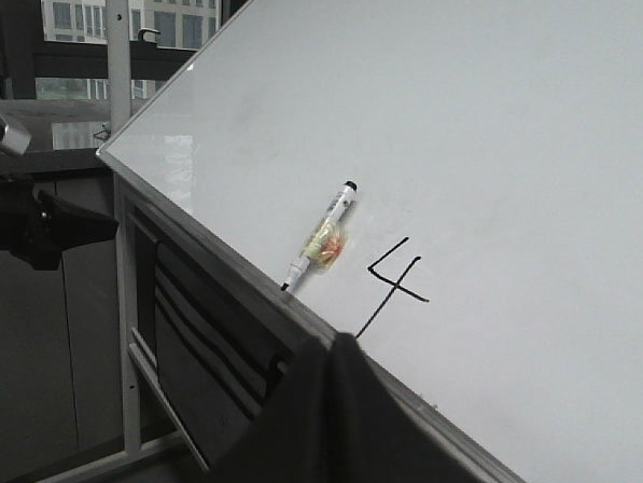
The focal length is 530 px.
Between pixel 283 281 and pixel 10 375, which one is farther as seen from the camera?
pixel 10 375

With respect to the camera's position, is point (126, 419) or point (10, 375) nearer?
point (10, 375)

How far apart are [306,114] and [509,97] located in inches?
10.57

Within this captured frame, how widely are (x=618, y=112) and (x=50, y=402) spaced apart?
1.22m

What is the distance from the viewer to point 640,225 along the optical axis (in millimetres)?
371

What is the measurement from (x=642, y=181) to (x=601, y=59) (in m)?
0.14

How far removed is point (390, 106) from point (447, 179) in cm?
14.8

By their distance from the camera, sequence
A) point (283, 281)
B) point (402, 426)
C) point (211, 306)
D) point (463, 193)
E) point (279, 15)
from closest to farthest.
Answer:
point (402, 426) → point (463, 193) → point (283, 281) → point (211, 306) → point (279, 15)

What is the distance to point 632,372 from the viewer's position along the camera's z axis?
324mm

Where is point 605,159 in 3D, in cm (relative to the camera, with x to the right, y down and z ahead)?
(22.3, -6.5, 41.2)

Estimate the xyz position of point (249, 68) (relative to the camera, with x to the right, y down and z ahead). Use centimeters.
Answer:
(-11.4, -27.4, 83.8)

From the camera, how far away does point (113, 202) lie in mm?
1072

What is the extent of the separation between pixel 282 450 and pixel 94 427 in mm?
1387

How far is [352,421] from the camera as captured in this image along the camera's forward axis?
8.0cm

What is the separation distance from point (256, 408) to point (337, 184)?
31.5cm

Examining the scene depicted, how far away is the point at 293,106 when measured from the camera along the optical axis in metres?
0.71

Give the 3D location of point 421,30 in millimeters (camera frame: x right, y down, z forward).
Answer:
(123, -258, 642)

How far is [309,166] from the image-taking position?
0.62 metres

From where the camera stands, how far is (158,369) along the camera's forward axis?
1.03 m

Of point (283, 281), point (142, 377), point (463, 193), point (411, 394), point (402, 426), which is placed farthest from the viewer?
point (142, 377)

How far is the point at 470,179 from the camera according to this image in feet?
1.56

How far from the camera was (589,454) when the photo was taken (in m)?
0.31
